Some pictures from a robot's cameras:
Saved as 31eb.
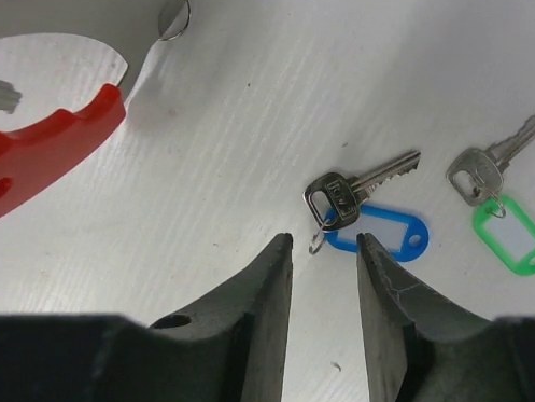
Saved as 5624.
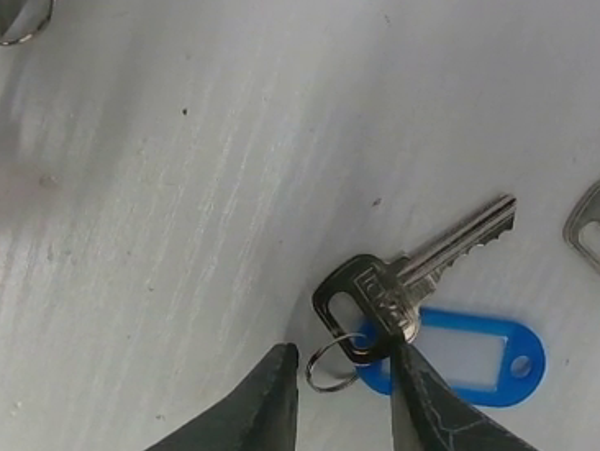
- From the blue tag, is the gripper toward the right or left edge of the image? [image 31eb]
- left
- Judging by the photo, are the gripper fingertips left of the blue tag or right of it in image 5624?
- left
